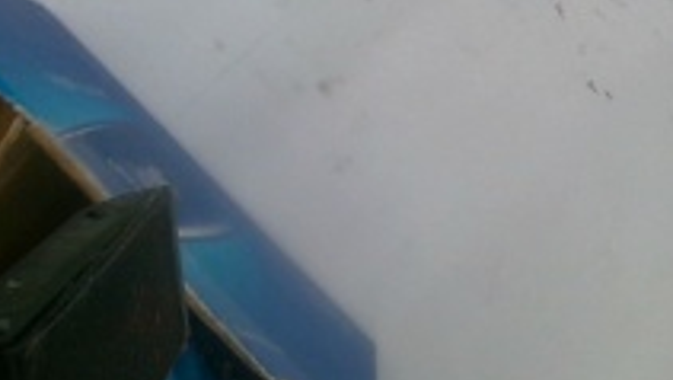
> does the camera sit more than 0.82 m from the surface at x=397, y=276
no
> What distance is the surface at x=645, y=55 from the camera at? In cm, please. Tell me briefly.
Relative to the camera, the surface at x=645, y=55 sits at a depth of 36.2 cm.
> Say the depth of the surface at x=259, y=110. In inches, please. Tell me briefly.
The z-distance from the camera to the surface at x=259, y=110 is 14.5 in.
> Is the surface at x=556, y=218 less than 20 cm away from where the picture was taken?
no
